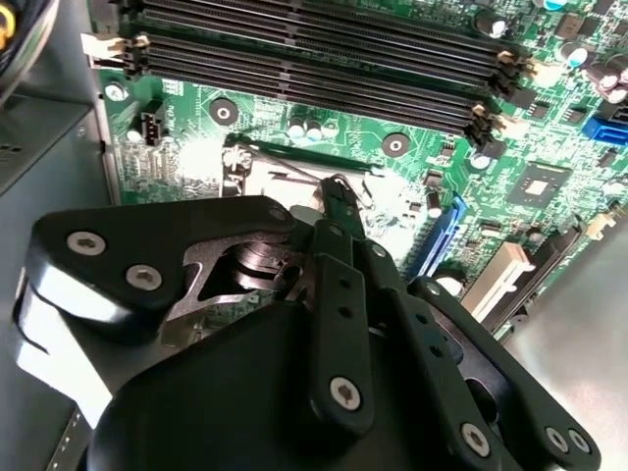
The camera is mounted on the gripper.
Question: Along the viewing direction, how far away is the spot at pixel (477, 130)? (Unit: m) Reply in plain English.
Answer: The estimated depth of the spot at pixel (477, 130) from the camera is 0.150 m.

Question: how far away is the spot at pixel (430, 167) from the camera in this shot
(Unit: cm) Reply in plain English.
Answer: Relative to the camera, the spot at pixel (430, 167) sits at a depth of 17.7 cm.

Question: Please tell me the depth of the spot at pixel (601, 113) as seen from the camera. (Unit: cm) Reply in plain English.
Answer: From the viewpoint of this photo, the spot at pixel (601, 113) is 15.4 cm away.

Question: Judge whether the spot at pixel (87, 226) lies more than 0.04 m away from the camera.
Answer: Yes

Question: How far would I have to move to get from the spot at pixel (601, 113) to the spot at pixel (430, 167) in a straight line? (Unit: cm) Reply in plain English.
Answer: A straight line from the spot at pixel (601, 113) to the spot at pixel (430, 167) would be 6.9 cm long.

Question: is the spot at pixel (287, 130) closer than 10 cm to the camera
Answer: No

